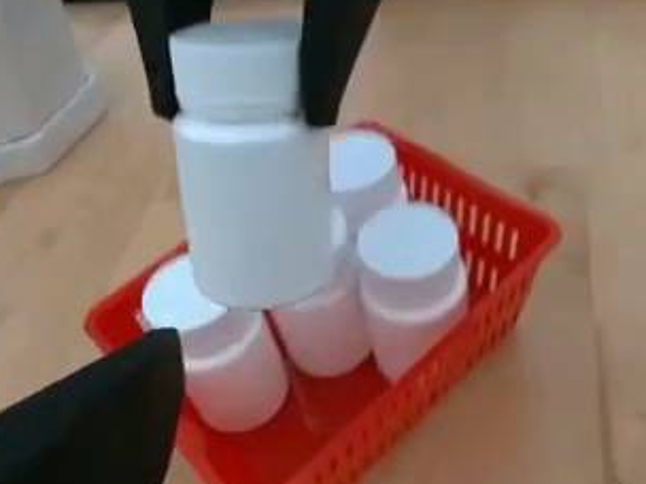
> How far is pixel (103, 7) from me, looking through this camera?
About 22.6 inches.
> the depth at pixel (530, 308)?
About 11.7 inches.
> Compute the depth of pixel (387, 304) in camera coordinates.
About 9.4 inches.
